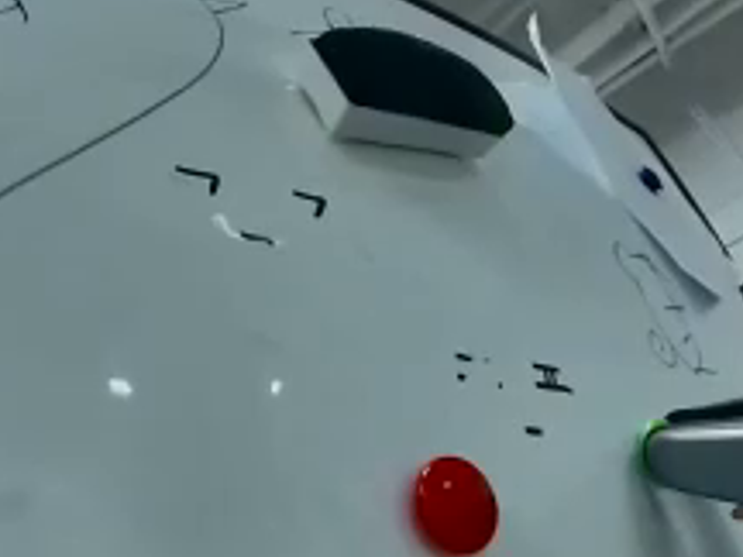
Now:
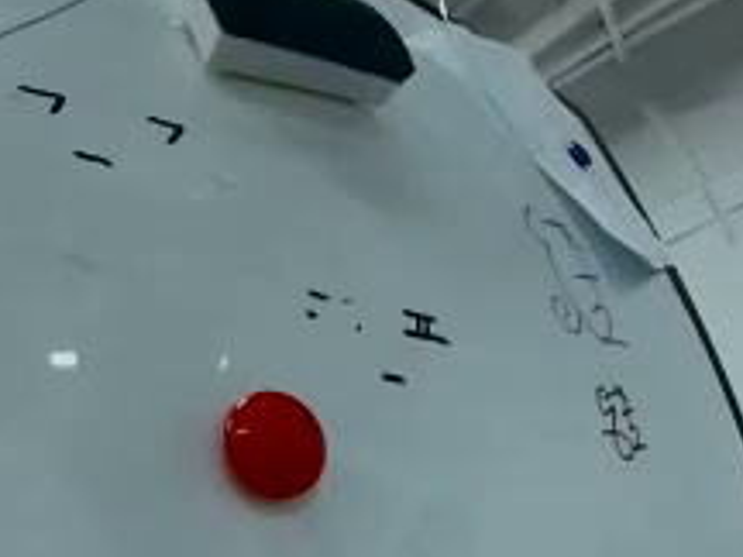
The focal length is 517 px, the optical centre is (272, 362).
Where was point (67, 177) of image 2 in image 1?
[239, 258]
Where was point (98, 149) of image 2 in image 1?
[259, 228]
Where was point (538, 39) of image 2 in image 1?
[581, 48]
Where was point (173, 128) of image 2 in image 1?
[317, 202]
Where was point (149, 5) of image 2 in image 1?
[264, 70]
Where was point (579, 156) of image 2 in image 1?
[650, 181]
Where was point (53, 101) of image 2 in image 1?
[209, 181]
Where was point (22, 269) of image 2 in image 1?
[217, 354]
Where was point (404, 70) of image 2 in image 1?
[504, 123]
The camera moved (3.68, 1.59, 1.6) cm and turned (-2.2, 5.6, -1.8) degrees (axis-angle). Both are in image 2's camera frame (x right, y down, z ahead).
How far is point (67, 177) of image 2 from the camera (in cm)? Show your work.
In image 1: (239, 258)
Lens distortion: too large to triangulate
Estimated depth: about 15.0 cm
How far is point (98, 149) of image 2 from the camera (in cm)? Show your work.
In image 1: (259, 228)
Lens distortion: too large to triangulate
Estimated depth: about 16.1 cm
